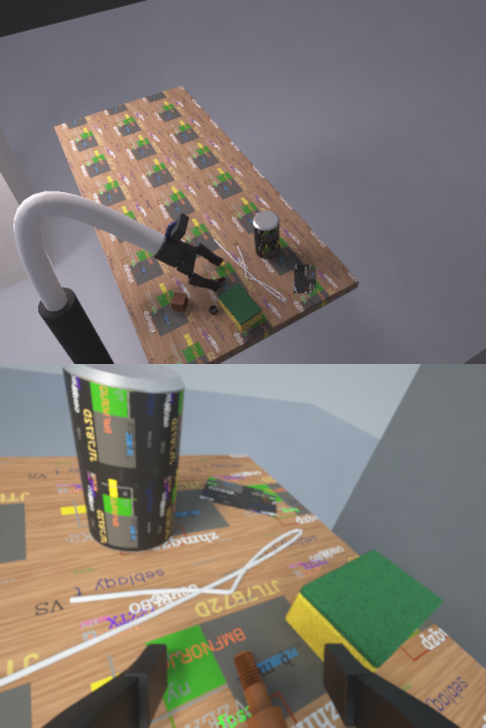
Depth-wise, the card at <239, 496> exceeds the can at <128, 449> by 16 centimeters.
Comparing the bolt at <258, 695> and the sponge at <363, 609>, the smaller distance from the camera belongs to the bolt.
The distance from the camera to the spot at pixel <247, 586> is 22 centimeters.
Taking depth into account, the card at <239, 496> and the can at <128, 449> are 17 centimeters apart.
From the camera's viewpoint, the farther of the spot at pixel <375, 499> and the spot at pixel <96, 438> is the spot at pixel <375, 499>.
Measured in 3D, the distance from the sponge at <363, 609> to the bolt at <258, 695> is 8 centimeters.
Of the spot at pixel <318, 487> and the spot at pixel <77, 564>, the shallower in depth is the spot at pixel <77, 564>.
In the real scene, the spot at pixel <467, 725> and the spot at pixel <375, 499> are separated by 52 centimeters, point to point.
